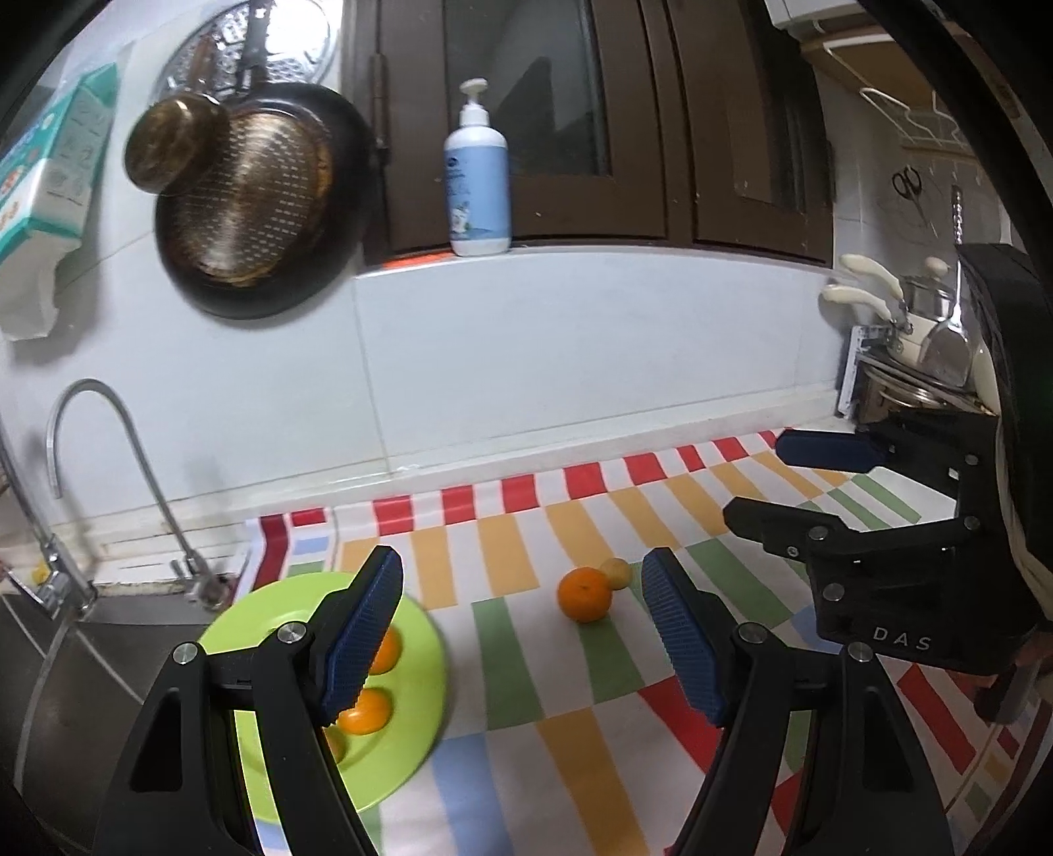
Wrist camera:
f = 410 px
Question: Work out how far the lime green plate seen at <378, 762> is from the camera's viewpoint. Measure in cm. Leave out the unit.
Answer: 17.1

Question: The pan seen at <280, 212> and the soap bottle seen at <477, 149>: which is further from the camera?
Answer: soap bottle

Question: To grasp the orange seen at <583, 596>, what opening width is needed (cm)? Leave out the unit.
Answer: 3.9

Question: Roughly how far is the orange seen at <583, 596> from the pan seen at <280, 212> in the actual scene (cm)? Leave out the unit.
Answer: 37.5

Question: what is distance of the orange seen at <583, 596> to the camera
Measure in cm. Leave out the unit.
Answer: 26.9

